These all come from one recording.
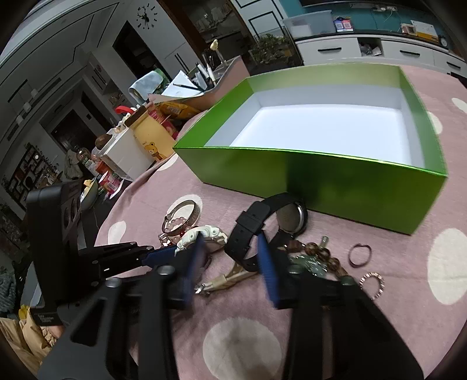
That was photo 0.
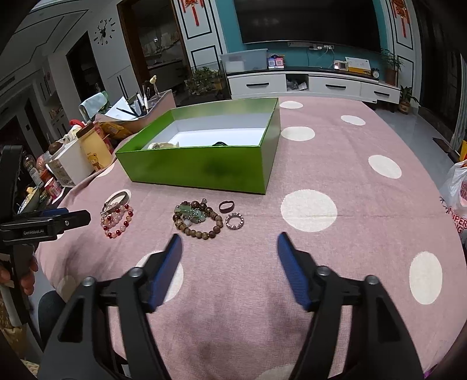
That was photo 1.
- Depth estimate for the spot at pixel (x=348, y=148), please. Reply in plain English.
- That's 11.0 in.
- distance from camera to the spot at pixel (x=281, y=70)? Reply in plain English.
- 57.8 in, roughly.
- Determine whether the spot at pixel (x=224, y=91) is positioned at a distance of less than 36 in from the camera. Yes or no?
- no
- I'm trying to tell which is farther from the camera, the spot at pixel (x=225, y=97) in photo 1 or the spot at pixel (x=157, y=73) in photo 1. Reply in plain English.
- The spot at pixel (x=157, y=73) in photo 1 is further.
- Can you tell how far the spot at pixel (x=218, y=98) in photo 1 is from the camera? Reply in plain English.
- 69.5 in.
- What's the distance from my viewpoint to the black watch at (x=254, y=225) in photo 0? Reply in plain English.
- 4.8 in or so.
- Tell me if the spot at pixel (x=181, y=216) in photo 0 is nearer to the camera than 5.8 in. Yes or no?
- no
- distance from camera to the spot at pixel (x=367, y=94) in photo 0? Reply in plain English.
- The camera is 7.1 in from the spot at pixel (x=367, y=94) in photo 0.
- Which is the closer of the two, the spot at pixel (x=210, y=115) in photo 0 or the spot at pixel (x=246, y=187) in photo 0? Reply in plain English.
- Pretty sure it's the spot at pixel (x=246, y=187) in photo 0.
